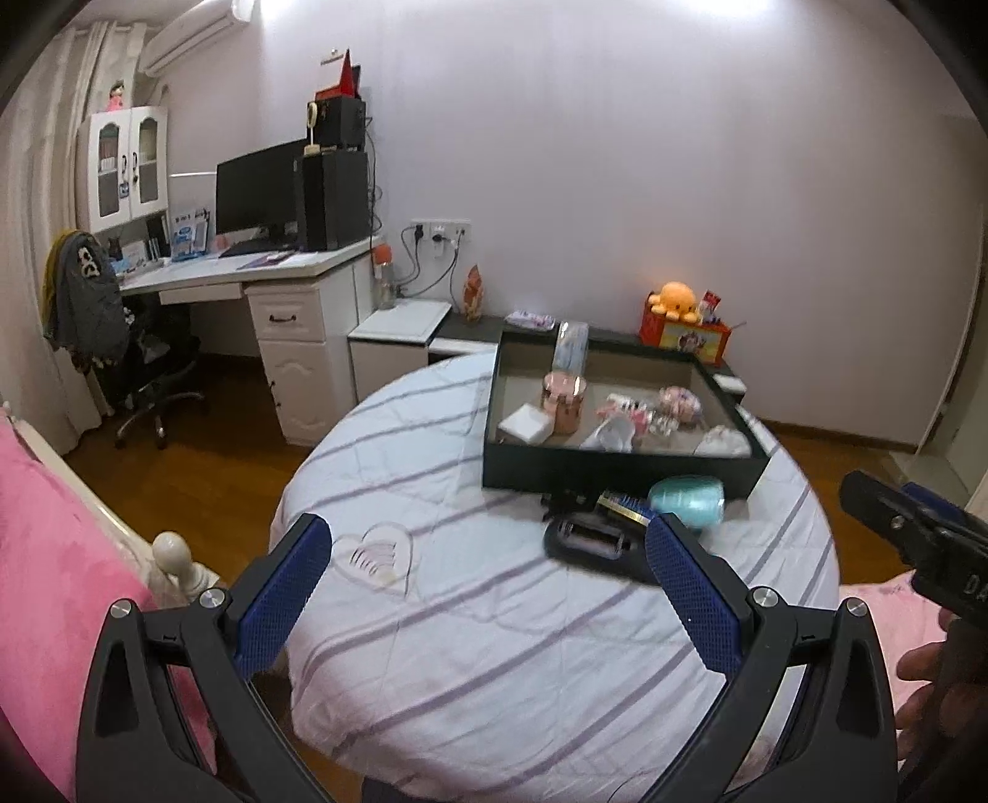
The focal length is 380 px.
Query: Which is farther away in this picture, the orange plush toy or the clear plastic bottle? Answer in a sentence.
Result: Between the orange plush toy and the clear plastic bottle, the greater distance from the camera belongs to the clear plastic bottle.
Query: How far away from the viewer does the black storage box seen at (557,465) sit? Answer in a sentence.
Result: The range from the camera to the black storage box seen at (557,465) is 0.310 m.
